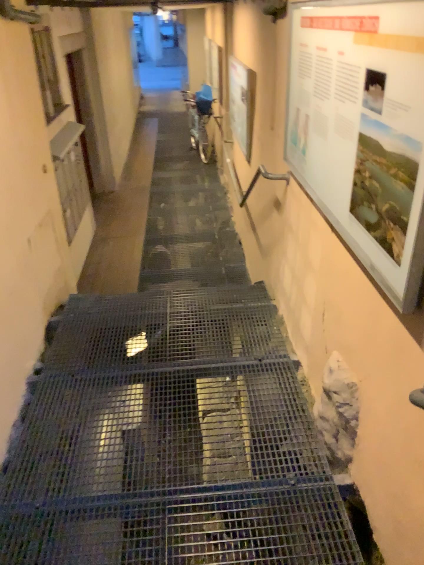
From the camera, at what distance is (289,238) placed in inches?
126

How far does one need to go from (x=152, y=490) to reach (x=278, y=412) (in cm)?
81

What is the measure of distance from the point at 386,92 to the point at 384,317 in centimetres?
79

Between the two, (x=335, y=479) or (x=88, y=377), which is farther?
(x=88, y=377)

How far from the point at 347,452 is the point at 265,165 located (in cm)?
277

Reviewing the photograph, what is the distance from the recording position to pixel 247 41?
4.45m

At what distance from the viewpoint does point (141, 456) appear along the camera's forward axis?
2.39 meters

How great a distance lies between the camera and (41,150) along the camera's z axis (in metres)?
3.43

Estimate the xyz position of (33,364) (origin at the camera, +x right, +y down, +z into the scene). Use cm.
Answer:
(-117, 58, 305)

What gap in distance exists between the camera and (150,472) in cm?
231

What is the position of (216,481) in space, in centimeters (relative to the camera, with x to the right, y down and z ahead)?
(3, 100, 226)

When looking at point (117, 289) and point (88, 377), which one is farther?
point (117, 289)

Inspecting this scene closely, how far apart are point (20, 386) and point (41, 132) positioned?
186 cm

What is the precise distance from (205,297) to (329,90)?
78.2 inches

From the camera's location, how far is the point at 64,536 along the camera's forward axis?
2055 mm

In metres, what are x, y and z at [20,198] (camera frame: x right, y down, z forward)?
(-1.21, -0.49, 2.93)

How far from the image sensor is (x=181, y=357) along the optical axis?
10.0 feet

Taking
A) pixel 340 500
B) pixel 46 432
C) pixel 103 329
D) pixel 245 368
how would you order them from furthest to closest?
pixel 103 329
pixel 245 368
pixel 46 432
pixel 340 500

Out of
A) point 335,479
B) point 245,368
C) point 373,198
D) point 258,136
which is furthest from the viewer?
point 258,136

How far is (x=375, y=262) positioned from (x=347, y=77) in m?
0.80

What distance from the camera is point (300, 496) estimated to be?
7.09 feet

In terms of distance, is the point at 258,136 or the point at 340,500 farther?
the point at 258,136

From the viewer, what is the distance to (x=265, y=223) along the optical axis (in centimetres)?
407
